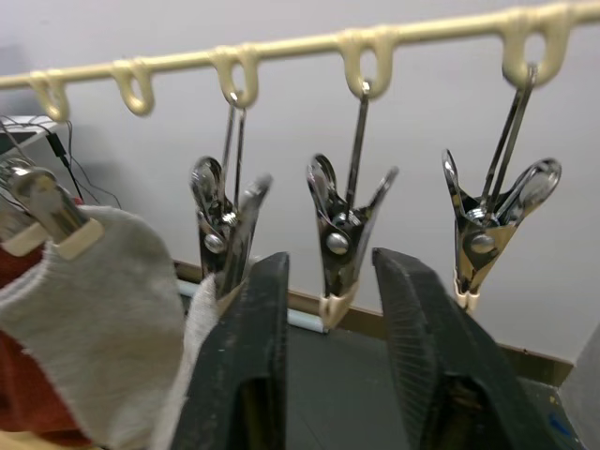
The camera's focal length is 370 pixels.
Of the point at column 347, row 36 and the point at column 244, row 307, the camera is farther from the point at column 347, row 36.
The distance from the point at column 427, row 307 to the point at column 244, row 307 is 4 cm.
The vector from the point at column 238, row 300 to the point at column 397, row 30 has a length of 14 cm.
Depth comparison of the point at column 544, row 28 and the point at column 31, row 281: the farther is the point at column 31, row 281.
The distance from the camera to the point at column 397, row 30 comes out to 16 cm.
